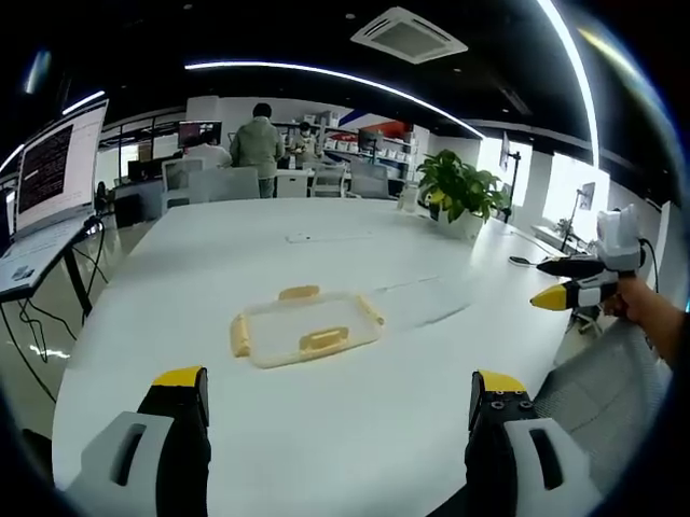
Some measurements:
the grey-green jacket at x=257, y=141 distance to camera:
2.17 meters
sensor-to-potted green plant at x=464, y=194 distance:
0.72 meters
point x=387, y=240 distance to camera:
0.67 meters
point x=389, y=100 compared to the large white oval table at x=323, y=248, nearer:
The large white oval table at x=323, y=248
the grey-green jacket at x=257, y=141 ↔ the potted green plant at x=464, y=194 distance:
2.32 meters
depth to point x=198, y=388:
0.08 meters
